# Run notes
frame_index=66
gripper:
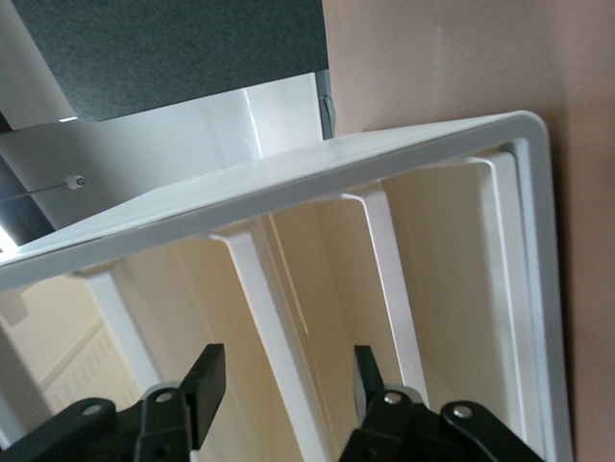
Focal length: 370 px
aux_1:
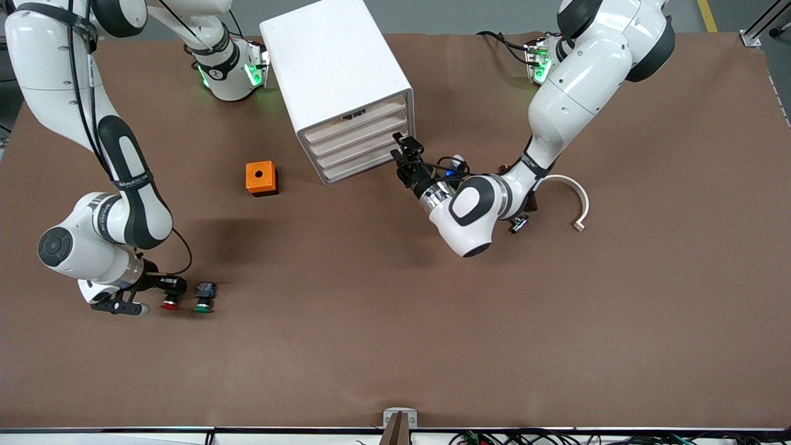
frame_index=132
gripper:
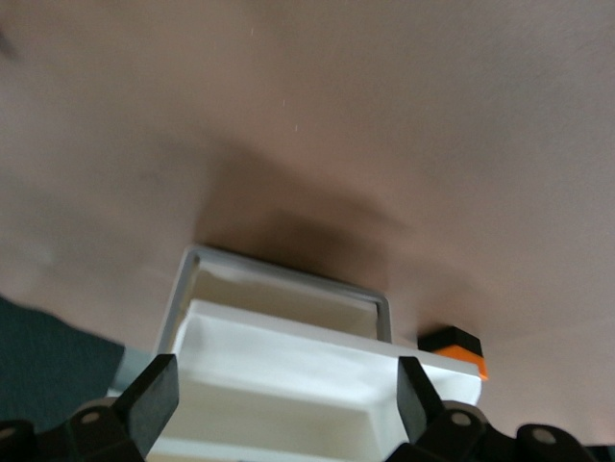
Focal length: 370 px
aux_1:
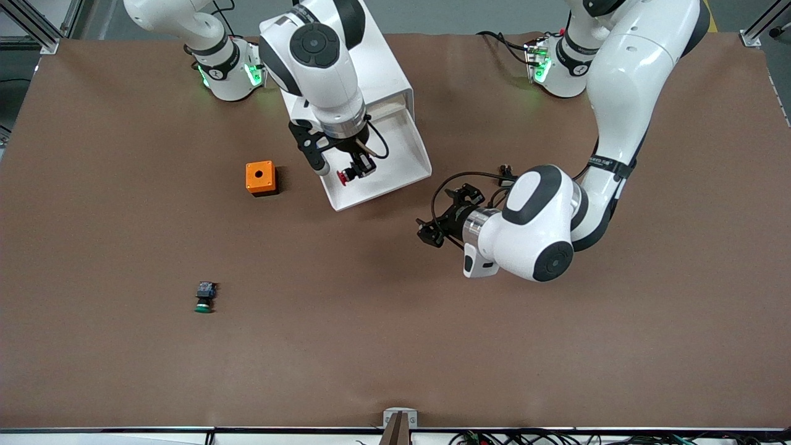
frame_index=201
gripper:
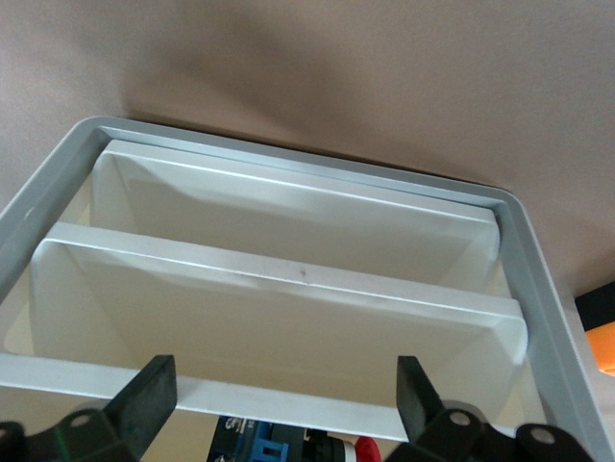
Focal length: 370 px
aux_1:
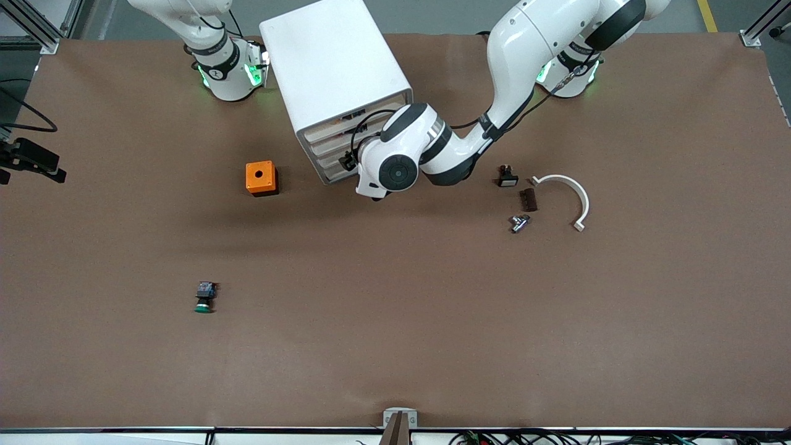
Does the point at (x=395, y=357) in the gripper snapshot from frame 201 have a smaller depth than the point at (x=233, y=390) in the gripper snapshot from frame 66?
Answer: yes
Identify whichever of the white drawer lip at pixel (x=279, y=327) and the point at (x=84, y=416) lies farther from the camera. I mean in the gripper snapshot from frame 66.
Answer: white drawer lip at pixel (x=279, y=327)
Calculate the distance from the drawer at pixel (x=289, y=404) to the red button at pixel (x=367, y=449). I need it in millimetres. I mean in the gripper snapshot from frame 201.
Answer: 46
